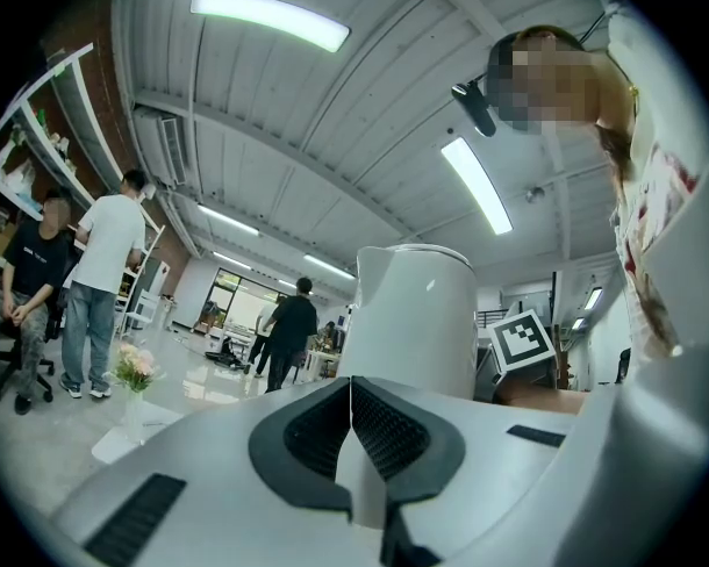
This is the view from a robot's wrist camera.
Query: Is the camera closer to pixel (508,206) than to pixel (292,264)?
Result: yes
Query: Compute the depth difference, pixel (408,234) minus pixel (299,134). [m]
Result: roughly 1.02 m
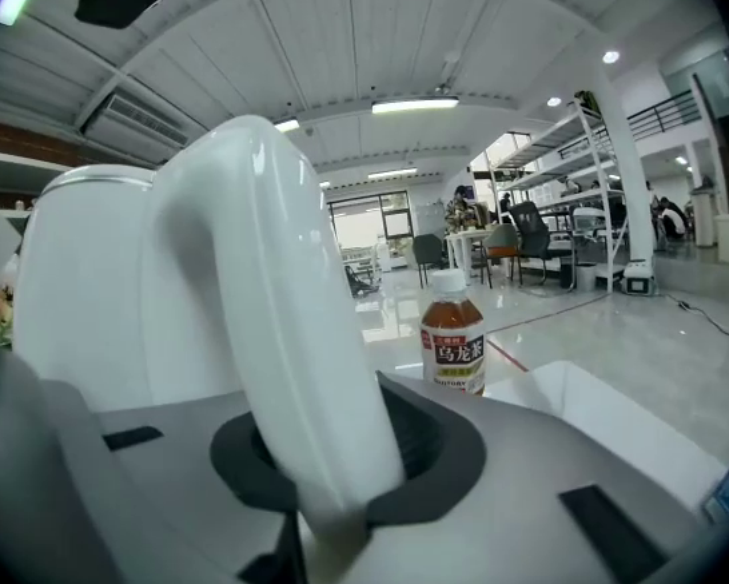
Query: Is the camera closer to pixel (378,111) than to pixel (483,281)?
Result: yes
Query: Compute the depth difference, pixel (386,257) minus pixel (208,120). [m]
Result: roughly 3.48 m
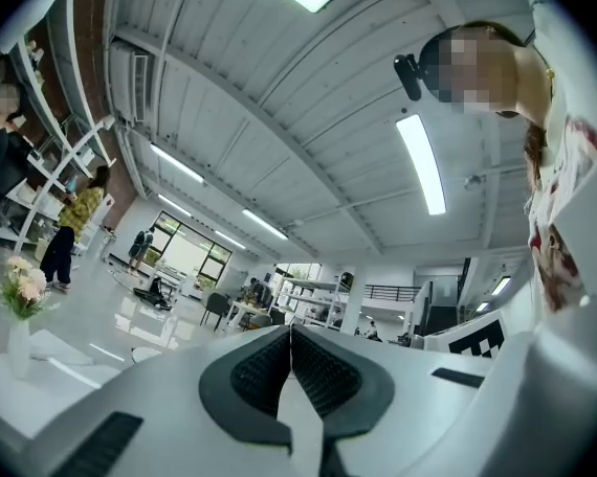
Query: Is the camera closer to pixel (429,200) than to pixel (188,342)?
Result: yes
Query: Compute the depth difference, pixel (371,253) minus pixel (176,321). [m]
Result: roughly 1.19 m
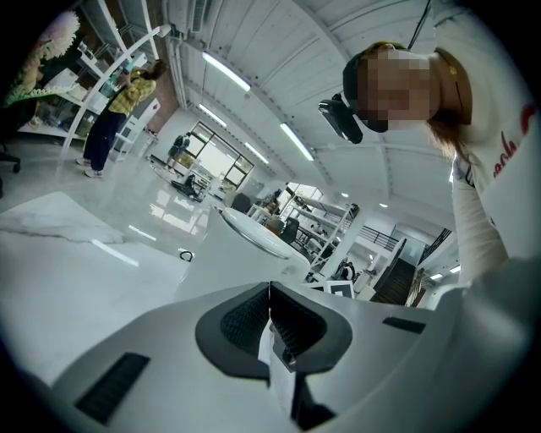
Query: Is the camera closer to pixel (298,162) than to pixel (230,181)?
Result: yes
Query: Compute the depth difference, pixel (227,157) minus pixel (363,189). [m]
Result: roughly 1.76 m
